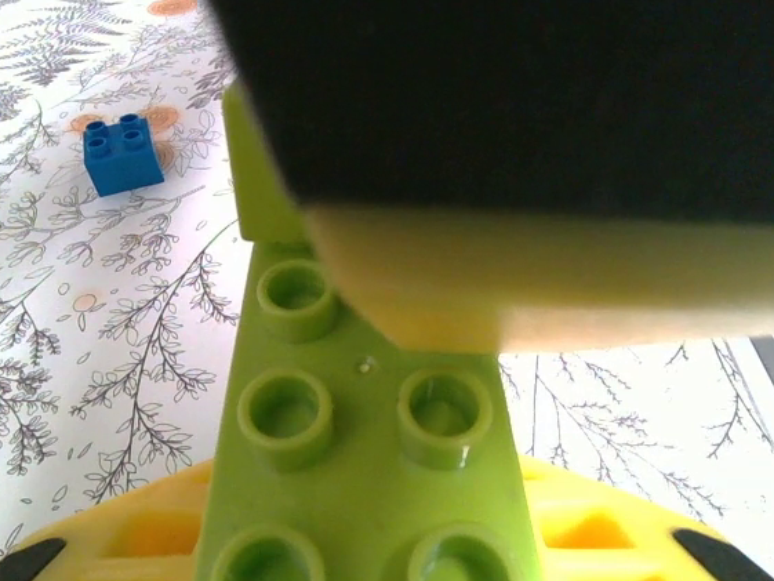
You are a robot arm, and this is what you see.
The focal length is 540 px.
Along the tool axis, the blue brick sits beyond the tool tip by 18.1 cm.
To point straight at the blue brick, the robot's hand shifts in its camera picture up.
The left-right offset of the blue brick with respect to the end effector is 11.3 cm left.
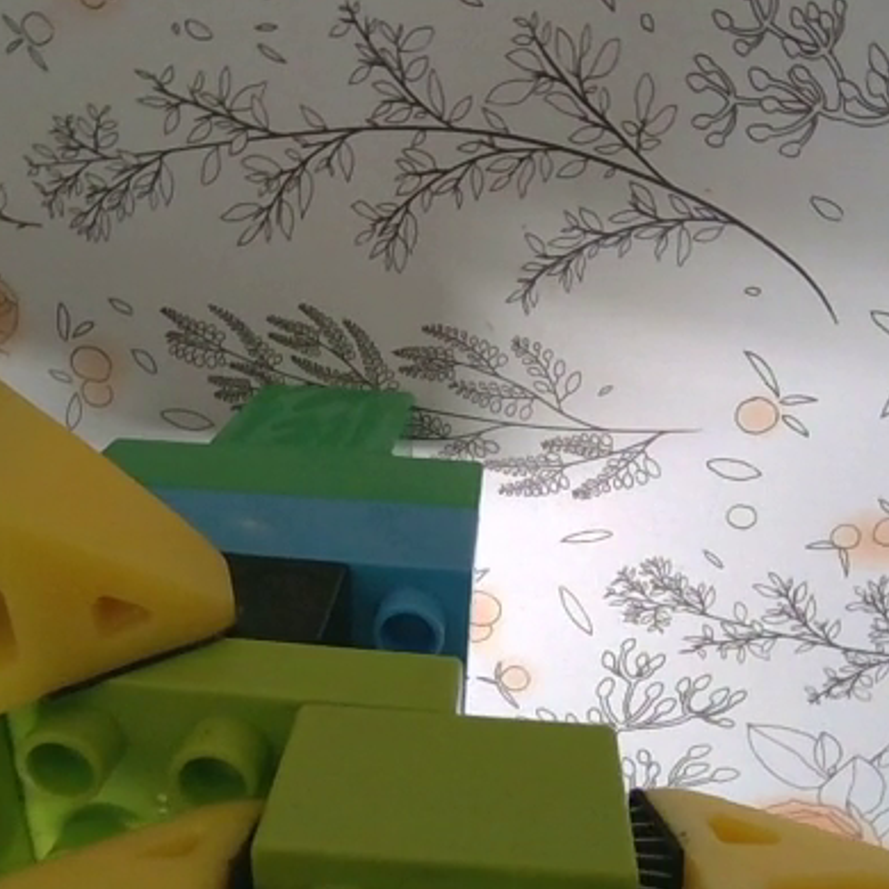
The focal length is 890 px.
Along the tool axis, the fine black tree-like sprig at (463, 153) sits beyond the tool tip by 11.0 cm.
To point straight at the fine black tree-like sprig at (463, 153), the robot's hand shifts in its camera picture up.
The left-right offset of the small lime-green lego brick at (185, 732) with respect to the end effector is 2.8 cm left.
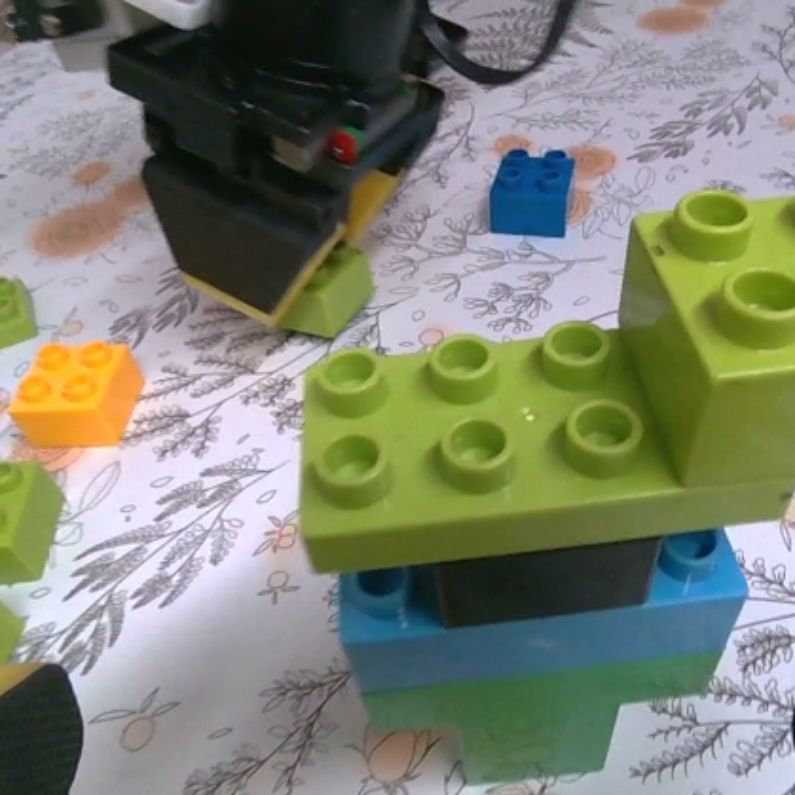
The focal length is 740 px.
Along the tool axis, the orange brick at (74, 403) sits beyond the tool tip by 15.0 cm.
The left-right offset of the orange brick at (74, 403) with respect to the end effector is 11.5 cm left.
